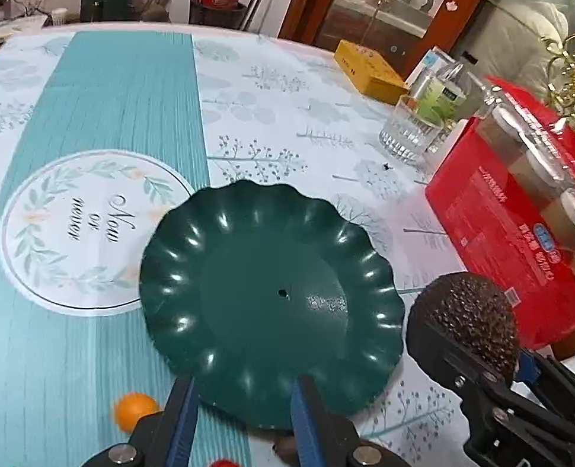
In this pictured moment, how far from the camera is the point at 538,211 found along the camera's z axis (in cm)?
34.9

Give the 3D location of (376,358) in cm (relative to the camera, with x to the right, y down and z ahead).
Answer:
(8.1, 10.8, 30.6)

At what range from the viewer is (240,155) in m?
0.435

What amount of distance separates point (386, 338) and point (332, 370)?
6.2 cm

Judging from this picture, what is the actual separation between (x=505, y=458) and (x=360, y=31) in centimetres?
168.5

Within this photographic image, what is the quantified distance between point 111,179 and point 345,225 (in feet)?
0.823

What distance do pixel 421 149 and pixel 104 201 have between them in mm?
478

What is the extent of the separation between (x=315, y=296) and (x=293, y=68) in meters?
0.495

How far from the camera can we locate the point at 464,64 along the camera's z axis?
0.563 meters

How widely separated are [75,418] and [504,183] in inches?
19.43

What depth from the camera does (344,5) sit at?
1319mm

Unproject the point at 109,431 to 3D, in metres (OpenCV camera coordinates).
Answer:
(-0.124, 0.137, 0.207)

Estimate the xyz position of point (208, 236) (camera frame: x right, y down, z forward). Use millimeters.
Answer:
(-72, 2, 331)

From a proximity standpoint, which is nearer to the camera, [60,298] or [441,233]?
[60,298]

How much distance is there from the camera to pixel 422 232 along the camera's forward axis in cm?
47.4

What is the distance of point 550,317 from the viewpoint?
13.65 inches

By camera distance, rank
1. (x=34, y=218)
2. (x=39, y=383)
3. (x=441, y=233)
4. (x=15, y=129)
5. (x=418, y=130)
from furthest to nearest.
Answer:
(x=418, y=130) > (x=441, y=233) > (x=15, y=129) > (x=34, y=218) > (x=39, y=383)

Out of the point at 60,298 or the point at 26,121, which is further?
the point at 26,121

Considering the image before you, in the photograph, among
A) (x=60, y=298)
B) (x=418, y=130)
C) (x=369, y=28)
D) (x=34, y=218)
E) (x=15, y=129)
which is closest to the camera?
(x=60, y=298)

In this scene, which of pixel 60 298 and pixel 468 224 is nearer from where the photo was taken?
pixel 60 298

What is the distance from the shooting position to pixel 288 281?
0.335m

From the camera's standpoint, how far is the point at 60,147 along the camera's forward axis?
1.158 ft

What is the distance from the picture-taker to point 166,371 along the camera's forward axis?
0.823ft
